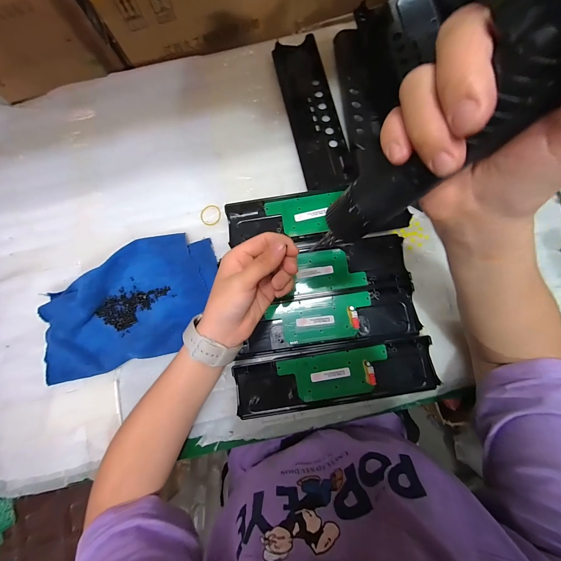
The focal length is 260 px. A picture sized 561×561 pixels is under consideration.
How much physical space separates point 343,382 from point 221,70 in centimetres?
50.5

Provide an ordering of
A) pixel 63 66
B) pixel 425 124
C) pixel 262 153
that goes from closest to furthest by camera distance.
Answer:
pixel 425 124, pixel 262 153, pixel 63 66

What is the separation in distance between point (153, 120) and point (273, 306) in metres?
0.36

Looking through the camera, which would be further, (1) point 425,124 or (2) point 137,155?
(2) point 137,155

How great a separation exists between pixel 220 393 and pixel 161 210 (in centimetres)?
27.2

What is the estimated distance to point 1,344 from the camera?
0.36m

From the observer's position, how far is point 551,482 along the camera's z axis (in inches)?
7.37

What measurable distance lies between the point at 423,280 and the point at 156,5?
0.99 meters

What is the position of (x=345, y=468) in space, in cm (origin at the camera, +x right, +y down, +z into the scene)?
(6.6, 18.9, 26.7)

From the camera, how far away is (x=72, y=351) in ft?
1.16

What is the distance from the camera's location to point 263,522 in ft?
0.76

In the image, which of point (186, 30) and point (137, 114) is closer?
point (137, 114)

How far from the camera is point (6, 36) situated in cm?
83.2

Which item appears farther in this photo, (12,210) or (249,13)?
(249,13)

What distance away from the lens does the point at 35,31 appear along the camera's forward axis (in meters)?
0.84

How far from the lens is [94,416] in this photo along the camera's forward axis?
1.137 ft

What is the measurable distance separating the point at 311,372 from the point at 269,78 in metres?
0.45

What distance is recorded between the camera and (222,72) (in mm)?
423

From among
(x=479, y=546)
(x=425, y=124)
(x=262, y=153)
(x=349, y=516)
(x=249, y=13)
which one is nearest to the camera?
(x=425, y=124)

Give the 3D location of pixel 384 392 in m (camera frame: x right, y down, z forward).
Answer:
(0.128, 0.138, 0.325)

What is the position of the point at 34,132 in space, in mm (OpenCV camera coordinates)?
(-387, -232, 417)

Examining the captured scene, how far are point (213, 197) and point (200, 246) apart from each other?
0.08 m

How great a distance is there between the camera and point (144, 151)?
1.358 feet
